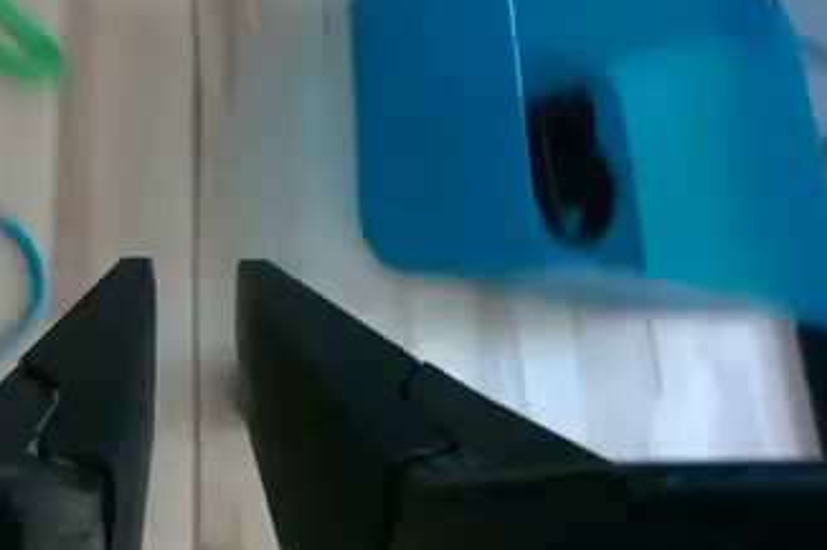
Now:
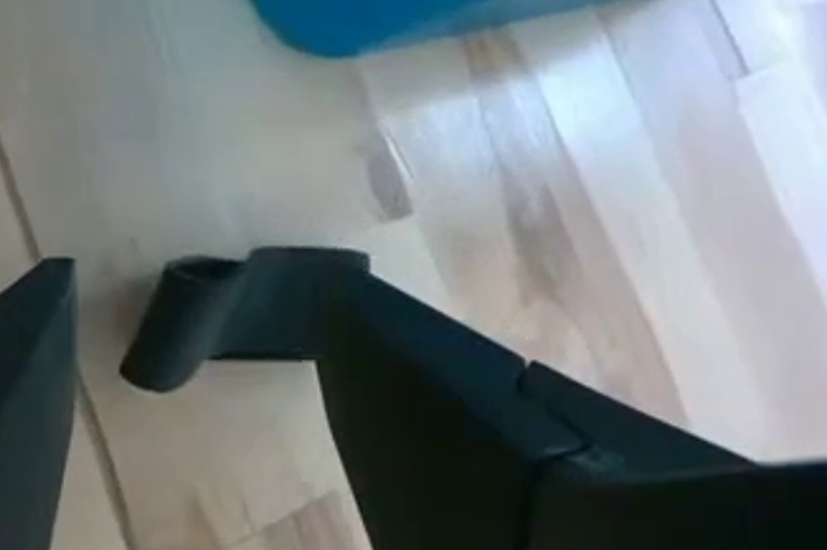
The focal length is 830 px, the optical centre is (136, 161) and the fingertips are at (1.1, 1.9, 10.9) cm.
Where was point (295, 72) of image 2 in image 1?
[371, 271]
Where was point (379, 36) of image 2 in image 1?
[429, 268]
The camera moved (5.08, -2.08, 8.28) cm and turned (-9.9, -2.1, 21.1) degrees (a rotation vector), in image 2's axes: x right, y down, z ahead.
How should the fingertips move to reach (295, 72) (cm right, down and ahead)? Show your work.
In image 1: (371, 271)
Lens distortion: small
Without the rotation = (371, 271) rotated by (9.9, 2.1, -21.1) degrees = (402, 32)
Disparity in x = 402 - 295 = 107 px
Pixels from centre = 402 - 136 = 266 px
Depth = (focal length * move right - pixels from centre * move ahead) / disparity = (830 * 5.08 - 266 * 8.28) / 107 = (4216.4 - 2202.48) / 107 = 2013.92 / 107 = 18.8 cm
Right of the camera = (x - centre x) * depth / focal length = (295 - 136) * 18.8 / 830 = 3.6 cm
Down from the camera = (y - centre y) * depth / focal length = (72 - 161) * 18.8 / 830 = -2.0 cm
Offset = (right, down, depth) - fingertips = (3.6, -2.0, 18.8) - (1.1, 1.9, 10.9) = (2.5, -3.9, 7.9) cm
Would the fingertips close on that exact spot? no
